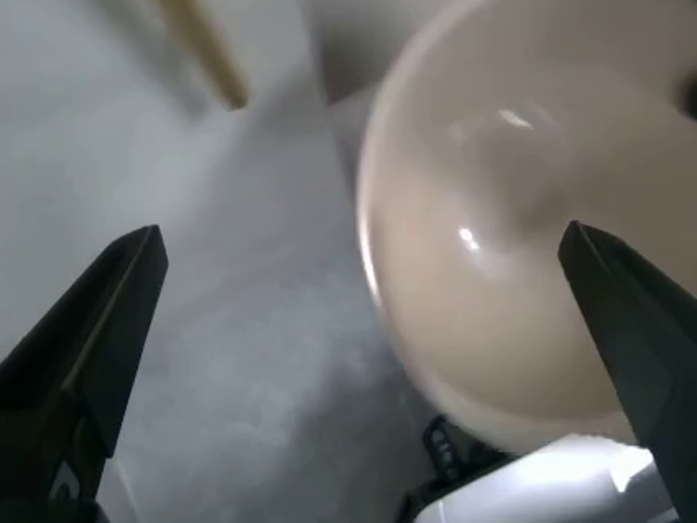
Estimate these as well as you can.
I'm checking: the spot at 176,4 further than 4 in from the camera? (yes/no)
Yes
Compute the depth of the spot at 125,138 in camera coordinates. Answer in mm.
231
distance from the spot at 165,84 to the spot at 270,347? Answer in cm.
51.7
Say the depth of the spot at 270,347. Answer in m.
0.693
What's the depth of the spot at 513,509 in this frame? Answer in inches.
17.7
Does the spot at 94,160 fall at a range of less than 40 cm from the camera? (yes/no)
Yes
